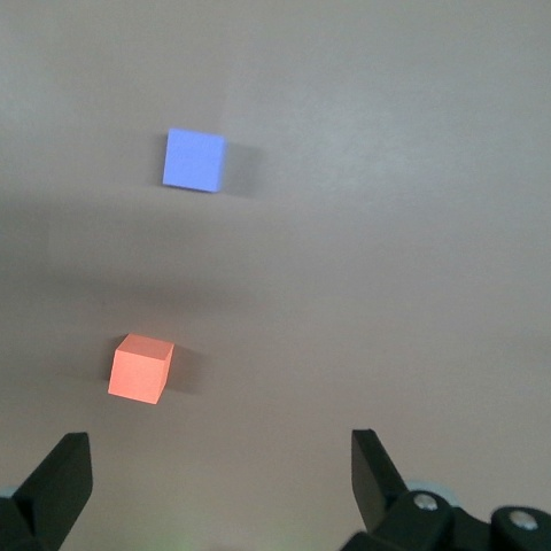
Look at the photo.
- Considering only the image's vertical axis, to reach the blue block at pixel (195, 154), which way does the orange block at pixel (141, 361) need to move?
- up
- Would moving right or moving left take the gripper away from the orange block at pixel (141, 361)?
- right
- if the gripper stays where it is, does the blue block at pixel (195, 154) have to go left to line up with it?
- nope
